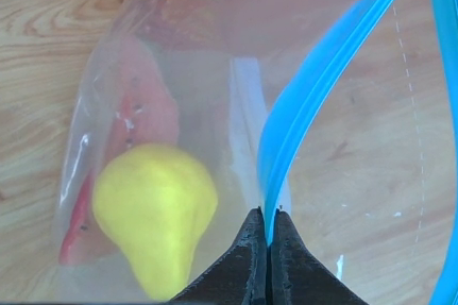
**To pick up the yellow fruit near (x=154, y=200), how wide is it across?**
~6.8cm

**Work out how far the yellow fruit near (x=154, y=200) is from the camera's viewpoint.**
~25.5cm

